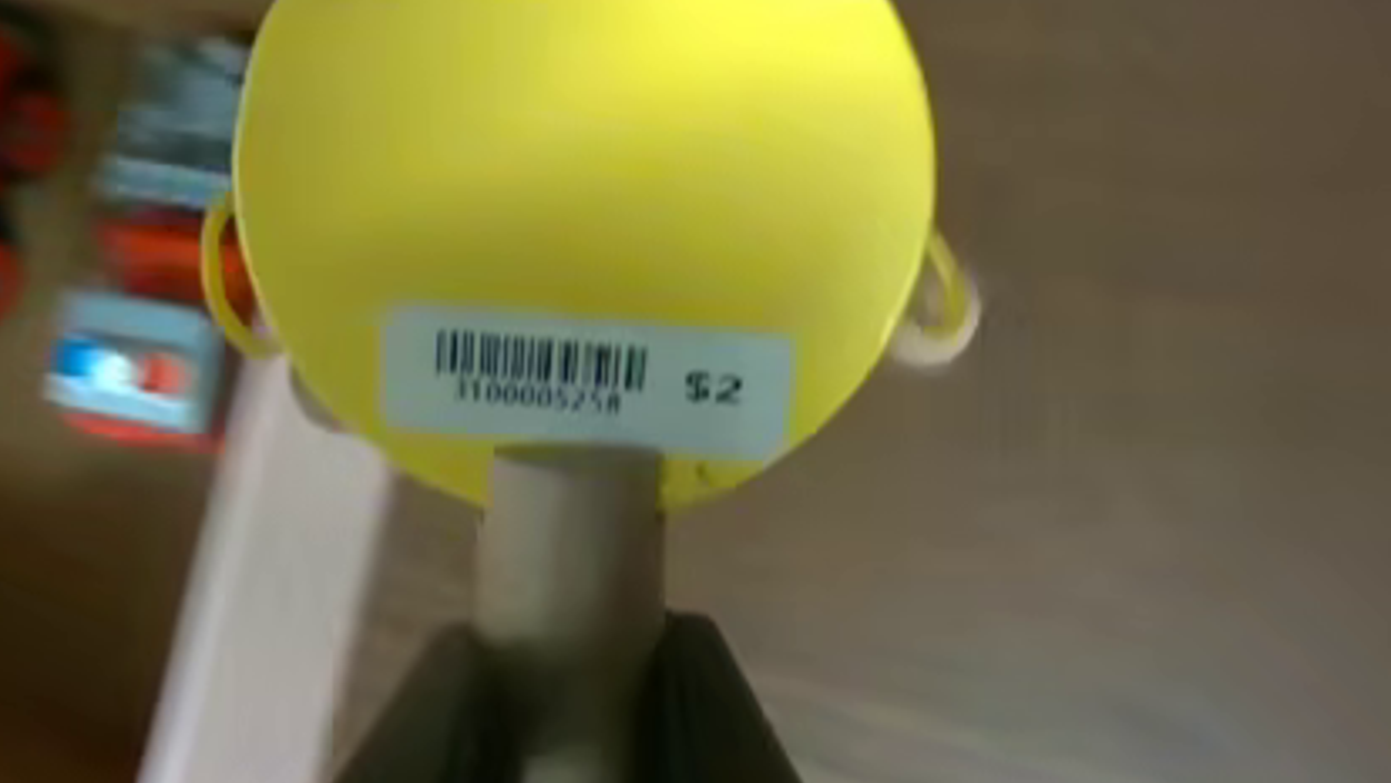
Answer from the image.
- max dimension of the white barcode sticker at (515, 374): 3 centimeters
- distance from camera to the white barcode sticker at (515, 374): 8 centimeters
